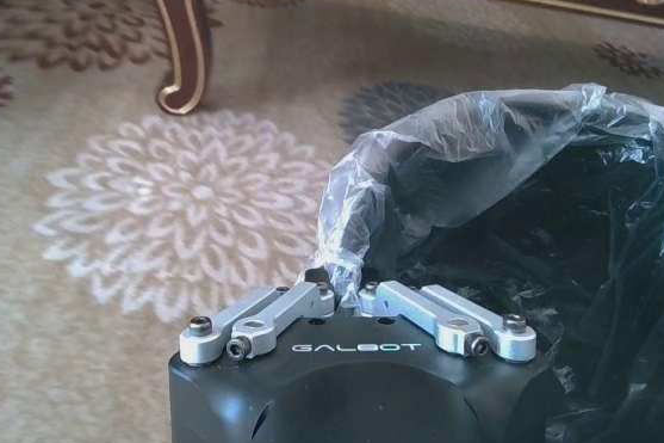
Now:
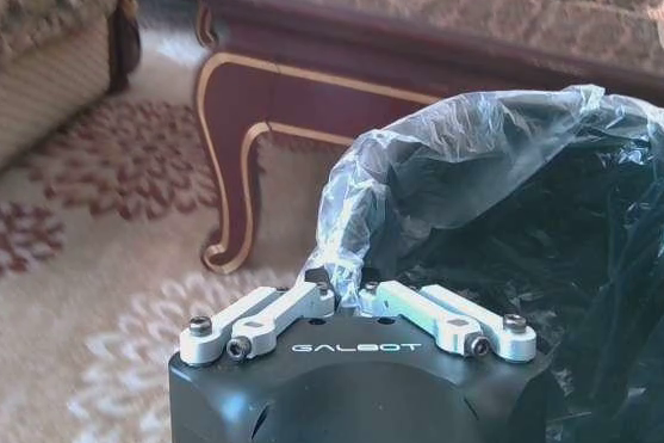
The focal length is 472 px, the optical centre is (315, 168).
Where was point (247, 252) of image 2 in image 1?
[202, 89]
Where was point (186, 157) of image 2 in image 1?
[137, 12]
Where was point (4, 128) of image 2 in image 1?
out of view
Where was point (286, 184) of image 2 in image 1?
[244, 35]
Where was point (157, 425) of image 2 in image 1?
[123, 239]
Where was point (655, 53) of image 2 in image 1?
out of view
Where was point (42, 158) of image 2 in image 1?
out of view
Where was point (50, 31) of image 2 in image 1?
out of view
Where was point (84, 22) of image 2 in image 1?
out of view
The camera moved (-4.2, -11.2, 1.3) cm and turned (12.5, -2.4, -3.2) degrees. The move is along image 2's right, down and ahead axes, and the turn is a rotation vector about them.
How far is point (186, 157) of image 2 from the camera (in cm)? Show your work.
In image 1: (137, 12)
Lens distortion: small
Corrected for the turn = (137, 12) rotated by (-12.5, 2.4, 3.2) degrees = (173, 113)
Disparity in y = 113 - 157 = -44 px
Pixels from centre = 113 - 168 = -55 px
Depth = (focal length * move down - pixels from centre * move ahead) / disparity = (472 * (-11.2) - (-55) * 1.3) / (-44) = (-5286.4 - (-71.5)) / (-44) = -5214.9 / (-44) = 118.5 cm
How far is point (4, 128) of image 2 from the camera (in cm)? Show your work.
In image 1: out of view, so can't triangulate
Estimated depth ~ 90.7 cm
